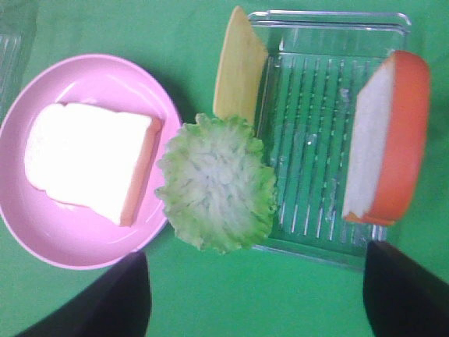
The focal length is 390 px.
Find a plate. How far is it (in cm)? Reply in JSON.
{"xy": [66, 235], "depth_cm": 39.5}
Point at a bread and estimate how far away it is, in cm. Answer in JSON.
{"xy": [89, 152], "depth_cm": 38.2}
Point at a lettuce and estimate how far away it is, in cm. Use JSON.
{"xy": [217, 193], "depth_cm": 30.9}
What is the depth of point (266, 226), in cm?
32.2
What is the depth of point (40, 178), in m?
0.39
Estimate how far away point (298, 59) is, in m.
0.37
